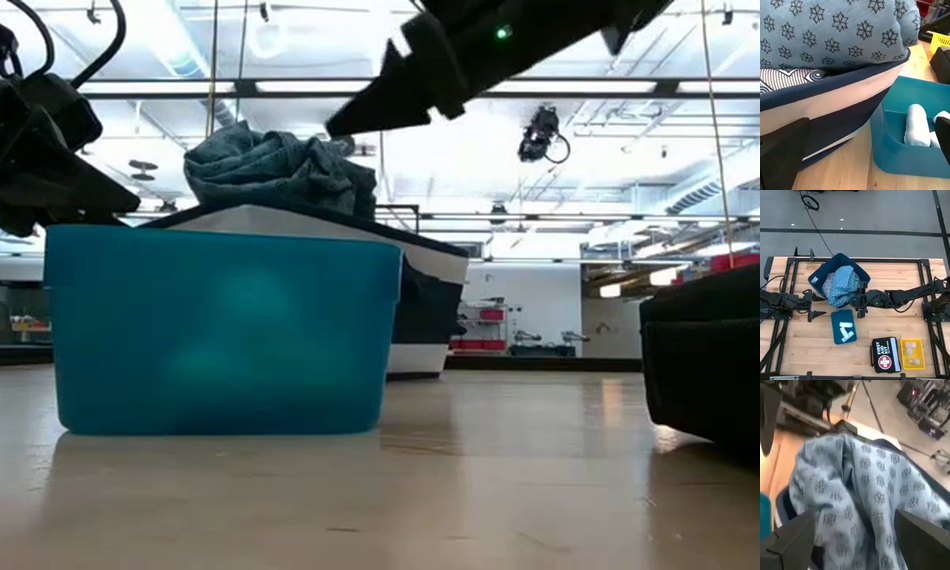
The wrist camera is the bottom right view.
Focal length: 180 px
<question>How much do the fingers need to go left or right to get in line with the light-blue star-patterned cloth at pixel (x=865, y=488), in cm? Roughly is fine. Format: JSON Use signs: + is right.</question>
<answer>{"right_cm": 1}</answer>
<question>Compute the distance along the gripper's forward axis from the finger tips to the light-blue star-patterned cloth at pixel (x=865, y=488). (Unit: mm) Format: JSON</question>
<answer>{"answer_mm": 50}</answer>
